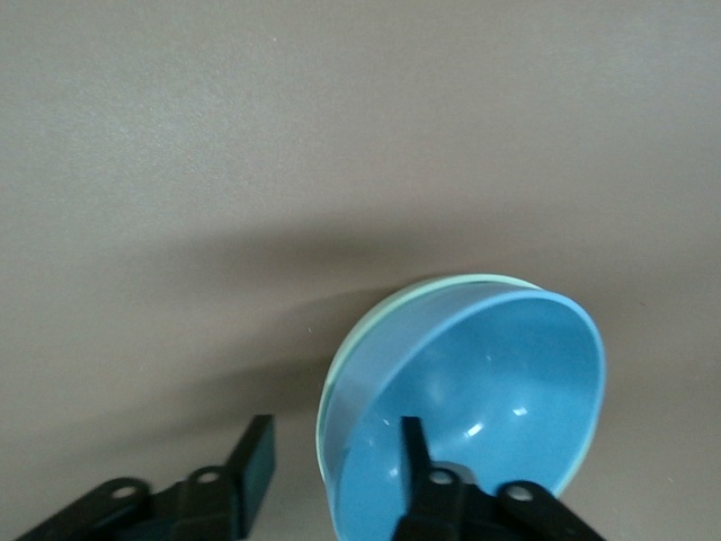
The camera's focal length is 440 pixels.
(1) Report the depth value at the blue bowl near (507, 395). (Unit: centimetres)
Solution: roughly 23.6 centimetres
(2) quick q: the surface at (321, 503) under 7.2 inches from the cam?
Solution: no
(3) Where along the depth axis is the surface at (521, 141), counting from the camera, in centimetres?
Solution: roughly 23.3 centimetres
